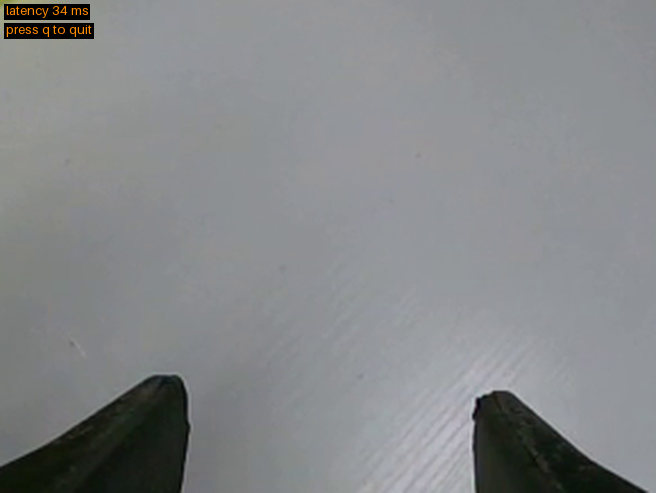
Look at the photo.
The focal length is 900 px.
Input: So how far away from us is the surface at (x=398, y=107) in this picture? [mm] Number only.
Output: 358
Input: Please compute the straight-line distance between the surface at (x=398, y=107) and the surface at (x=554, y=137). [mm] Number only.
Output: 81
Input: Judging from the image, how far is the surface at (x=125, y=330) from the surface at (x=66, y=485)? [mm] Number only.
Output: 195
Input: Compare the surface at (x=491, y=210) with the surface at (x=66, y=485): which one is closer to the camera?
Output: surface at (x=66, y=485)
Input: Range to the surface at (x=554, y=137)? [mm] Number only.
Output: 394
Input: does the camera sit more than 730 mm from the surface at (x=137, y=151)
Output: No
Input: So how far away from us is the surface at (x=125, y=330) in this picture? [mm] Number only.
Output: 288
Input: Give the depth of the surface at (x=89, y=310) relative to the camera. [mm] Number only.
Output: 284
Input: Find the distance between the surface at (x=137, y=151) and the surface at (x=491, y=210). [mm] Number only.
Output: 147
